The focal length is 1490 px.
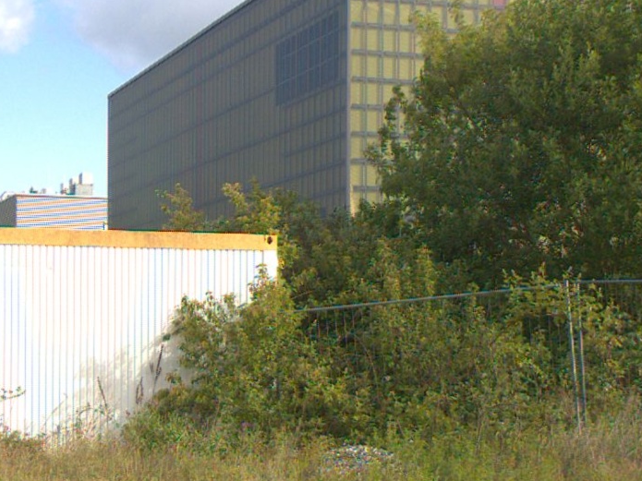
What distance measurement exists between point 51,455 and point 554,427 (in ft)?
17.1

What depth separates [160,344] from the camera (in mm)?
17817

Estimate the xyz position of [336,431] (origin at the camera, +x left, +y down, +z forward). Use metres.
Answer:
(-0.18, 2.15, 17.63)

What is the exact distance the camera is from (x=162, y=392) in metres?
17.7

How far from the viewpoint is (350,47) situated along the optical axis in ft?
113

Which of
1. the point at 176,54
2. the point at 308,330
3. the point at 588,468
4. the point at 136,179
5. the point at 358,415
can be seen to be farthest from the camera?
the point at 136,179

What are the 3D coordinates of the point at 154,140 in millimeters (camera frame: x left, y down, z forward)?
(5535, -3182, 49674)

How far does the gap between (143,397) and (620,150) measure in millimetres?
7076

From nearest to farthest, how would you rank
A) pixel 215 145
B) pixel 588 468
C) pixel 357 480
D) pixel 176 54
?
pixel 588 468 → pixel 357 480 → pixel 215 145 → pixel 176 54

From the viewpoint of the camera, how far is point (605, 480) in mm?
13177

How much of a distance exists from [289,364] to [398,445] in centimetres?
274

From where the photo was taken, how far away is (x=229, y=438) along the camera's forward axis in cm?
1651

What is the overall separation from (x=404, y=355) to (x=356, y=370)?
0.60 m

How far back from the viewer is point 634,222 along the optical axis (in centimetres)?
1868

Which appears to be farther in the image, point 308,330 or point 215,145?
point 215,145

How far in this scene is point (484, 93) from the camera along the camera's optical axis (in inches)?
841

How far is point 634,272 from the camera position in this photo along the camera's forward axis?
2167 centimetres

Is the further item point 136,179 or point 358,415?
point 136,179

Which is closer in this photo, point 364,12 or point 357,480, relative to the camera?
point 357,480

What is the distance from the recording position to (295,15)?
124 ft

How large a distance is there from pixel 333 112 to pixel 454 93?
10406 millimetres

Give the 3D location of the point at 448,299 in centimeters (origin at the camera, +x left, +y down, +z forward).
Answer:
(-148, 66, 1769)

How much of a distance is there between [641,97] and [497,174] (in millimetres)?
2158
